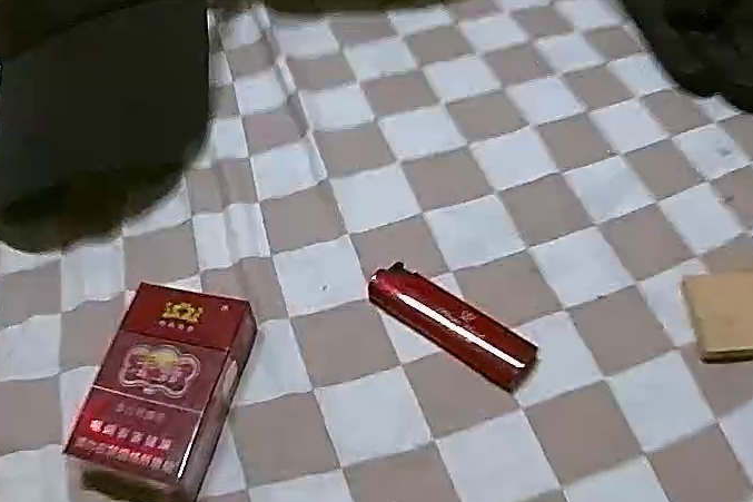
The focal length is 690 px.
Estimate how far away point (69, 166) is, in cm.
31.5
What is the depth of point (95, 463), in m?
0.246
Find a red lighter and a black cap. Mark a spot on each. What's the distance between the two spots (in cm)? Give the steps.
Red lighter: pixel (453, 327), depth ≈ 29.2 cm
Black cap: pixel (101, 71), depth ≈ 32.7 cm
Difference in the image plane ≈ 23.5 cm
Depth difference = 32.7 - 29.2 = 3.5 cm
Straight-line distance = √(difference in the image plane² + depth difference²) = √(23.5² + 3.5²) = 23.8 cm
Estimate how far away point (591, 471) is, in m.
0.263
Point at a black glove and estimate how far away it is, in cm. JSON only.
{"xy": [703, 3], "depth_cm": 38.8}
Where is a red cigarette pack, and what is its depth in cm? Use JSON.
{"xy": [162, 397], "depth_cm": 26.1}
